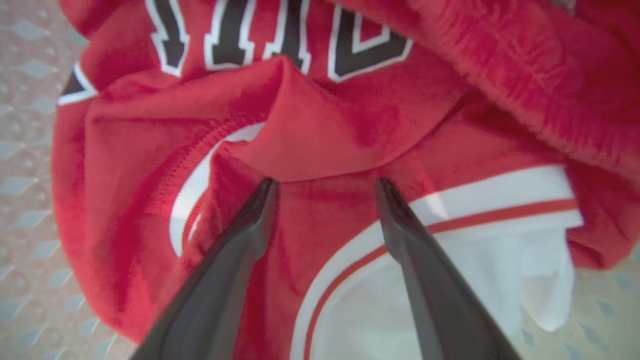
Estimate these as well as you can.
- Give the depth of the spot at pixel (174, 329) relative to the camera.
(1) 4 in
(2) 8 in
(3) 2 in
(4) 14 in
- (3) 2 in
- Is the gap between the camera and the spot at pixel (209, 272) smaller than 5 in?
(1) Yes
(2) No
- (1) Yes
